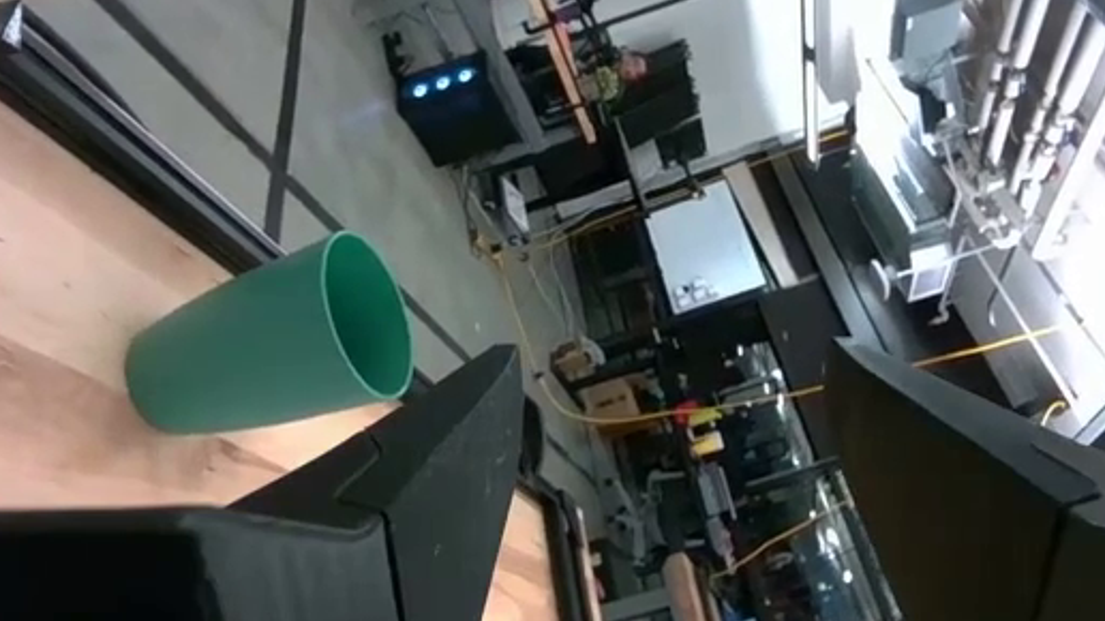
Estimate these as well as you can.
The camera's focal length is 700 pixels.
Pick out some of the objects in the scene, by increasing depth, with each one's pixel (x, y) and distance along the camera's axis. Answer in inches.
green cup: [320, 328]; 10.9 in
black monitor: [686, 142]; 184.9 in
cardboard box: [615, 397]; 190.7 in
whiteboard: [703, 249]; 191.0 in

